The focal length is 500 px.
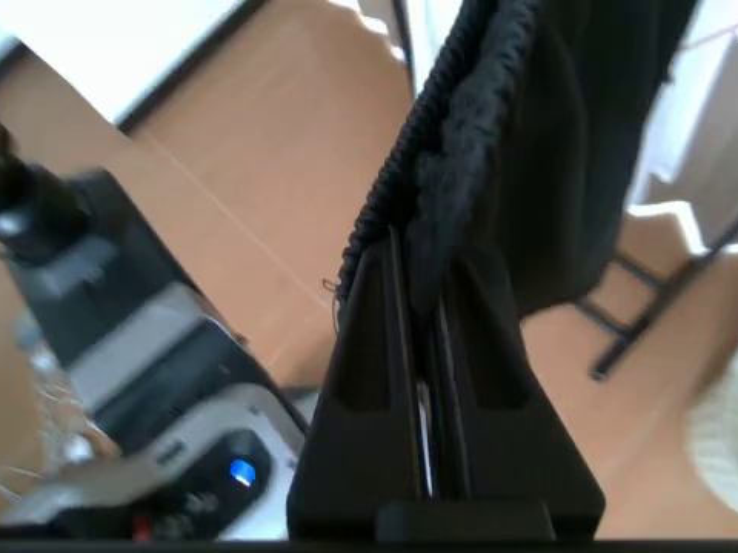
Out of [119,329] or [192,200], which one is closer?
[119,329]

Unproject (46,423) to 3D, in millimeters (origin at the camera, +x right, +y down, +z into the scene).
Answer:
(-1099, 501, 1709)

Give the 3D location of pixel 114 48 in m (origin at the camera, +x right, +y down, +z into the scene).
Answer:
(-0.864, -0.778, 1.700)

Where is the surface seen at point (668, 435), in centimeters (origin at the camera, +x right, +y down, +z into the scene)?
(71.1, 37.8, 117.0)

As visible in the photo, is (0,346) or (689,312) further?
(0,346)

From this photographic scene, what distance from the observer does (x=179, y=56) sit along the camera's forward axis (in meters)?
1.869

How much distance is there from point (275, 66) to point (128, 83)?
1.758 feet

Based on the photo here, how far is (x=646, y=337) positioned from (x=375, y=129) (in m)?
1.024

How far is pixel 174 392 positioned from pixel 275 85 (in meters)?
1.605

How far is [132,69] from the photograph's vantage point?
1793 millimetres

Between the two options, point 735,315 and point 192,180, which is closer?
point 735,315

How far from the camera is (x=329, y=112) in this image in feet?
5.697

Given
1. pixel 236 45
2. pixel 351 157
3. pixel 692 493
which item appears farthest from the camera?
pixel 236 45

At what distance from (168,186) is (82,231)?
135.6 cm

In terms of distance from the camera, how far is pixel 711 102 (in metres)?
0.926

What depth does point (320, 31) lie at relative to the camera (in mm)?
1872

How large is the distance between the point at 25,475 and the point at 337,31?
6.154 feet

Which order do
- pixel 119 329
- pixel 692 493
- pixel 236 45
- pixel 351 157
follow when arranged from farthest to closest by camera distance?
pixel 236 45, pixel 351 157, pixel 692 493, pixel 119 329

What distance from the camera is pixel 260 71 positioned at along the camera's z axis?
1873 mm

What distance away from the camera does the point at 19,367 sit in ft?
5.878

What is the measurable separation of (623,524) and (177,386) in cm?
111.6

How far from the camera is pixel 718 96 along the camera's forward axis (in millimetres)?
904

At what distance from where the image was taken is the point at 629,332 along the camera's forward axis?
48.99 inches
